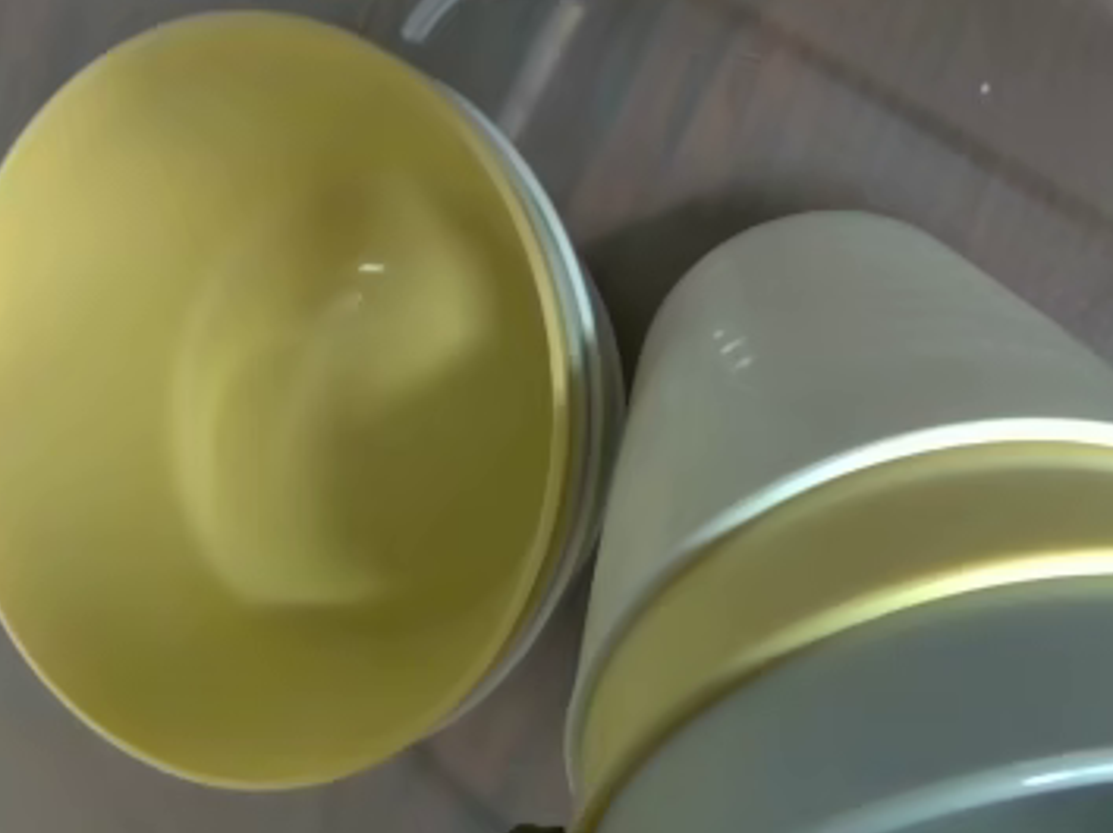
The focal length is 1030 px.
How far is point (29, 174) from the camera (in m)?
0.171
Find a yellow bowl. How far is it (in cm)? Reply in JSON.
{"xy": [256, 347], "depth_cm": 21.1}
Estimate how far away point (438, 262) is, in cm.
20.3
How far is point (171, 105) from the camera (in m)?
0.170
